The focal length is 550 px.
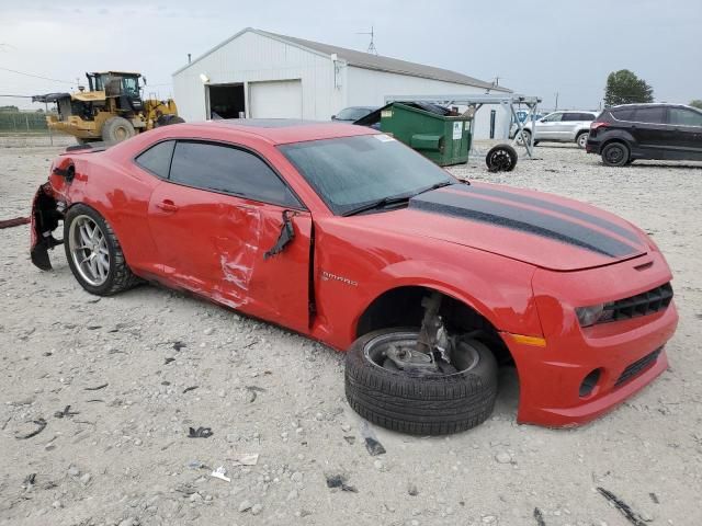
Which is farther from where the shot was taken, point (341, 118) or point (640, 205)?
point (341, 118)

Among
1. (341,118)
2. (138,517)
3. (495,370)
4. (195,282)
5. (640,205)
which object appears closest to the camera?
(138,517)

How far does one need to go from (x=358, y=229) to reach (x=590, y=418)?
142cm

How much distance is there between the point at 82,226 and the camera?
174 inches

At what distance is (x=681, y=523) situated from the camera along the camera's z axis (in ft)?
6.84

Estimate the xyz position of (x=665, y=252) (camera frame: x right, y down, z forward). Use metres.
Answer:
(3.26, -0.11, 5.71)

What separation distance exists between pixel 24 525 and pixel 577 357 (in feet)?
7.58

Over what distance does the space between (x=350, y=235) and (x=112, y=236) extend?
2.18 m

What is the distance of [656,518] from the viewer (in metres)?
2.11

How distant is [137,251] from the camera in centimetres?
401

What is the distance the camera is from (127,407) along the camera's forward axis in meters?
2.90

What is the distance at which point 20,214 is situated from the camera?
7.88 m

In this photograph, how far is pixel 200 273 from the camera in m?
3.63

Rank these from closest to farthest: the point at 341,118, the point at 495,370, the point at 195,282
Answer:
1. the point at 495,370
2. the point at 195,282
3. the point at 341,118

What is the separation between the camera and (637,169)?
14.6 metres

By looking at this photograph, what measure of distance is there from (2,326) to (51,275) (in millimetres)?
1153

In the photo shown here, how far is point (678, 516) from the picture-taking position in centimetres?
212

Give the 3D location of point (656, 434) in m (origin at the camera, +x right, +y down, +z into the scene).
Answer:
(1.45, 0.81, 2.61)

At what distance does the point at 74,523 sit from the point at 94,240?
2.71m

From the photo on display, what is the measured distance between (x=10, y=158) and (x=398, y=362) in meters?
17.9

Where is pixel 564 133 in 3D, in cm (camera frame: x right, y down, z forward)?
(953, -581, 2459)

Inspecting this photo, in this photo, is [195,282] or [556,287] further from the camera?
[195,282]

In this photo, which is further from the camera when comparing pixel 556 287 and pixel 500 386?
pixel 500 386
